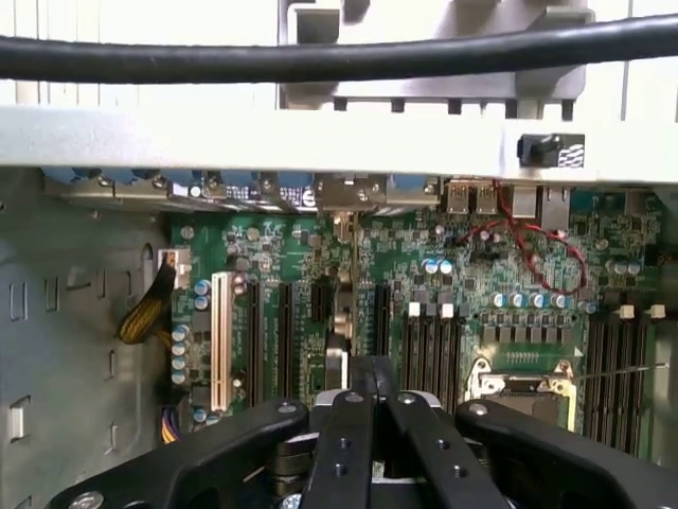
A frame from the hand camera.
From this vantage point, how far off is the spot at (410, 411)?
Maybe 0.107 m.
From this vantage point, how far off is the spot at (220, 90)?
Maybe 0.280 m.
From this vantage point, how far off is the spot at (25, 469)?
Maybe 0.153 m.
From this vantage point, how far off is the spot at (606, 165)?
Maybe 0.118 m.
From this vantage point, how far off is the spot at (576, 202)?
Maybe 0.265 m.
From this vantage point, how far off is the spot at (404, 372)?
Maybe 0.271 m.
